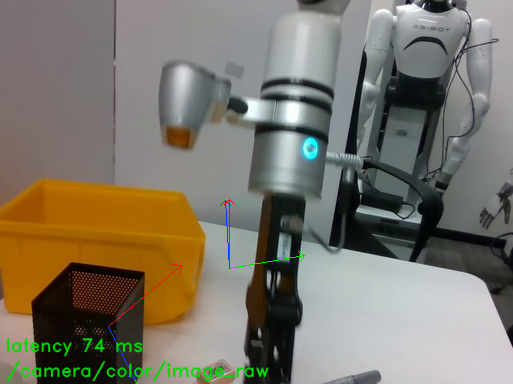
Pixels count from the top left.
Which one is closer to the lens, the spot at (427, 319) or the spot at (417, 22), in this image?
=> The spot at (427, 319)
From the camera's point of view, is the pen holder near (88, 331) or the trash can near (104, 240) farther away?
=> The trash can
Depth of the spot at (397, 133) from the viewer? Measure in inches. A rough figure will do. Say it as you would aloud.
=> Ninety-five inches
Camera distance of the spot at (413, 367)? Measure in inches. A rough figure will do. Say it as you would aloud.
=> Twenty-one inches
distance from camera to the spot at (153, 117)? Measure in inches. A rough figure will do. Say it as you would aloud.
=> Thirty-three inches
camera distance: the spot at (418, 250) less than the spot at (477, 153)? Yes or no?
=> Yes
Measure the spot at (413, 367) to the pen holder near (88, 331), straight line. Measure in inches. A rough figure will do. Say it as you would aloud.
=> Fourteen inches
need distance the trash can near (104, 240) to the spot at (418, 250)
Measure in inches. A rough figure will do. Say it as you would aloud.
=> Forty-one inches
